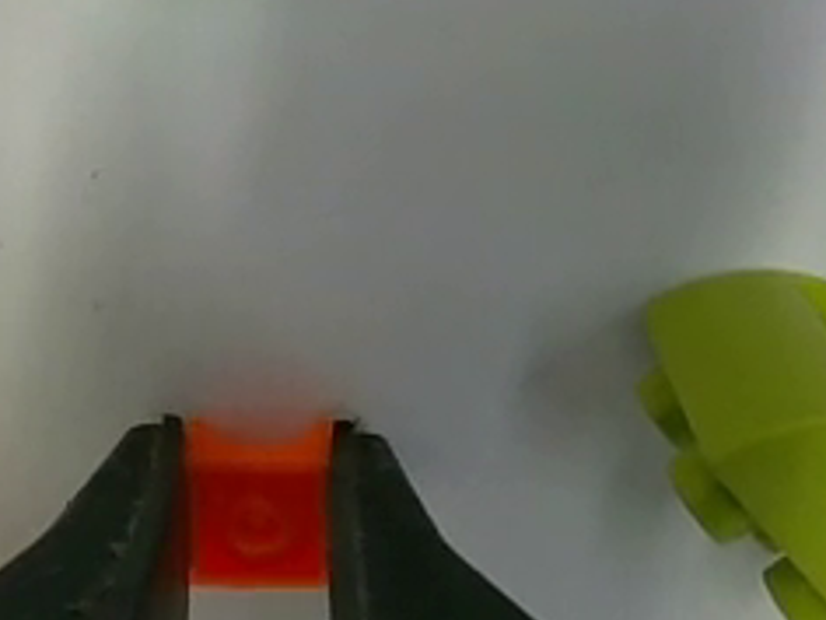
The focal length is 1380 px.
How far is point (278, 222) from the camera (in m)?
0.139
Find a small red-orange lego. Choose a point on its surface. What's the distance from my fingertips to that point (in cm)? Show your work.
Where the fingertips would meet: pixel (262, 463), depth ≈ 14.9 cm
Small red-orange lego: pixel (253, 492), depth ≈ 14.3 cm
Ahead = object depth - fingertip depth = 14.3 - 14.9 = -0.6 cm
Right of the fingertips ≈ -0.1 cm
Down from the fingertips ≈ 0.2 cm
Total distance = √(ahead² + right² + down²) = √((-0.6)² + (-0.1)² + 0.2²) = 0.6 cm
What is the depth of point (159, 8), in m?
0.131
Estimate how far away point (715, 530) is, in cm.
12.1
